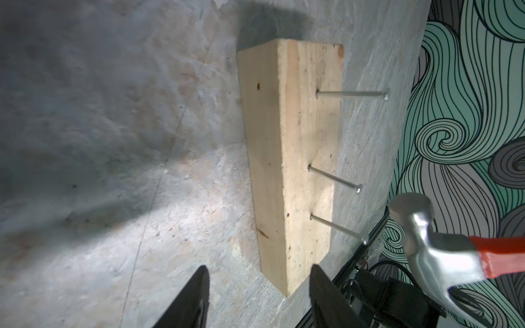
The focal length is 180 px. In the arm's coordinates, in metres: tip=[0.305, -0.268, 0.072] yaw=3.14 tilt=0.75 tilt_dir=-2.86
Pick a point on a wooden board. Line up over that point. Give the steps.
Wooden board: pixel (290, 121)
Spot straight below the gripper: (204, 221)
Error right in the picture ≈ 0.047 m
Error up in the picture ≈ 0.069 m
Picture right, in the arm's axes = (cos(yaw), sin(yaw)) = (cos(3.14), sin(3.14)) = (-1.000, 0.002)
Picture up, in the arm's axes = (-sin(yaw), cos(yaw)) = (-0.002, -1.000)
Move = error right · picture right + error up · picture up = 0.047 · (-1.000, 0.002) + 0.069 · (-0.002, -1.000) = (-0.047, -0.069) m
Target = tip + move = (0.305, -0.268) + (-0.047, -0.069) = (0.258, -0.337) m
Distance to move = √((-0.047)² + (-0.069)²) = 0.083 m
Lined up before the move (within 0.02 m)? 0.083 ≥ 0.02, so no
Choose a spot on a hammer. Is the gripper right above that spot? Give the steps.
Hammer: pixel (449, 260)
Spot straight below the gripper: (204, 221)
Error right in the picture ≈ 0.108 m
Error up in the picture ≈ -0.014 m
Picture right, in the arm's axes = (cos(yaw), sin(yaw)) = (cos(3.14), sin(3.14)) = (-1.000, 0.002)
Picture up, in the arm's axes = (-sin(yaw), cos(yaw)) = (-0.002, -1.000)
Move = error right · picture right + error up · picture up = 0.108 · (-1.000, 0.002) + (-0.014) · (-0.002, -1.000) = (-0.108, 0.014) m
Target = tip + move = (0.305, -0.268) + (-0.108, 0.014) = (0.197, -0.254) m
Distance to move = √((-0.108)² + 0.014²) = 0.109 m
Lined up (within 0.02 m)? 0.109 ≥ 0.02, so no
